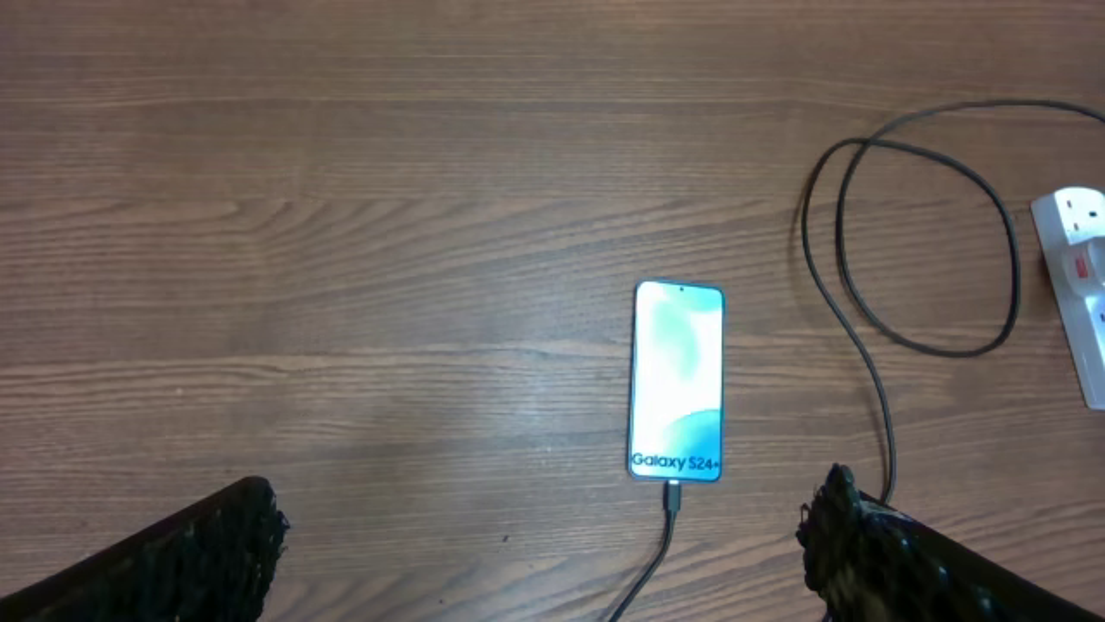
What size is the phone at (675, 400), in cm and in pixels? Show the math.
True size: about 15.6 cm
Edge pixels: (675, 479), (677, 283)
Apparent size = sqrt((677 - 675)^2 + (479 - 283)^2) = 196 px
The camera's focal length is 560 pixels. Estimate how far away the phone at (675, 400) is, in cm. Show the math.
Depth = focal length * true size / apparent size = 560 * 15.6 / 196 = 44.6 cm
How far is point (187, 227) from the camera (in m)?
0.428
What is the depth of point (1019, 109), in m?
0.573
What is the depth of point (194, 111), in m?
0.448
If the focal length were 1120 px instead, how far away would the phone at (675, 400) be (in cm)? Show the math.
Depth = focal length * true size / apparent size = 1120 * 15.6 / 196 = 89.1 cm
